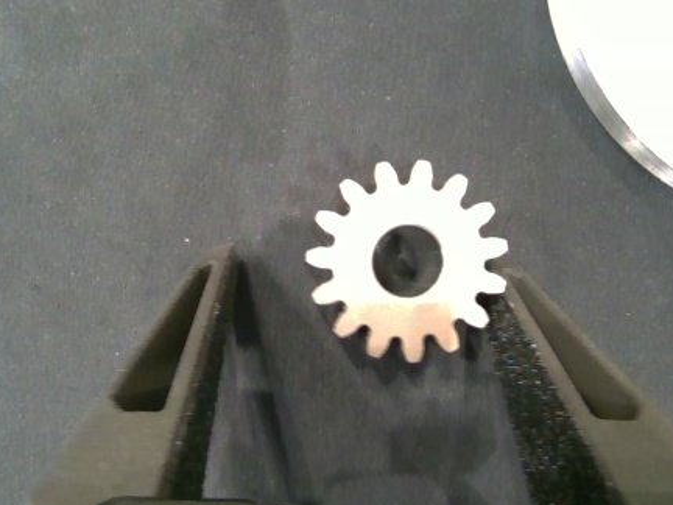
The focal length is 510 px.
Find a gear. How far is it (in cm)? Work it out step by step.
Pixel: (418, 317)
Opposite edges: (307, 261), (483, 261)
Apparent size = 483 - 307 = 176 px
Actual size: about 3.6 cm
Distance from the camera = focal length * actual size / apparent size = 510 * 3.6 / 176 = 10.4 cm
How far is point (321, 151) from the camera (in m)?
0.129
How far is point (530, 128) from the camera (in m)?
0.132
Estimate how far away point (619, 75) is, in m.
0.126
